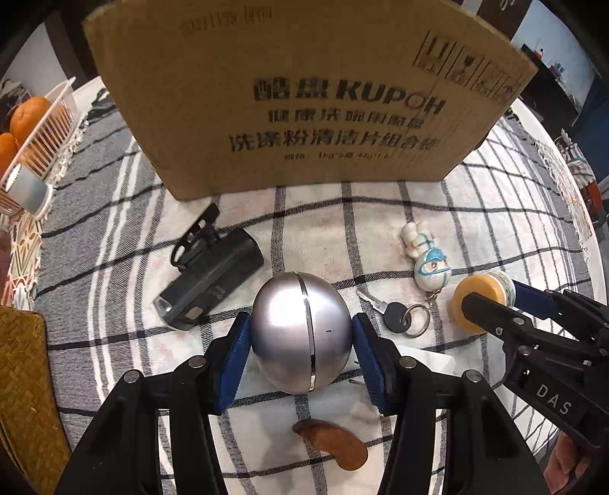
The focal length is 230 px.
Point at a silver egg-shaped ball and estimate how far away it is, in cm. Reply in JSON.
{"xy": [301, 320], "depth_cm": 10.1}
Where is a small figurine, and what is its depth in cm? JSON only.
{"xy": [432, 270], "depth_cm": 13.6}
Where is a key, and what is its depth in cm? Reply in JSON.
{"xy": [396, 318], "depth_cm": 14.4}
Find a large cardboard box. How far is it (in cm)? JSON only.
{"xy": [235, 95], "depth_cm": 8.2}
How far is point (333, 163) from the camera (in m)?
0.15
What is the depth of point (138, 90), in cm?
6.1
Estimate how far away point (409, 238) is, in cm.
15.5
